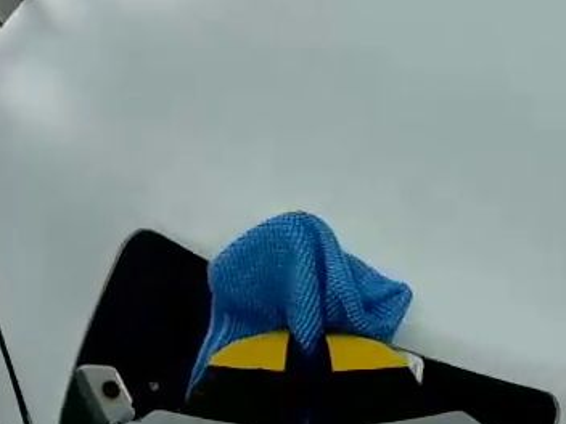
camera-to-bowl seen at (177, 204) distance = not visible
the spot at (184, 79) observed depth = 200 millimeters
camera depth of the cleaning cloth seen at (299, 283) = 112 millimeters
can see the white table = yes
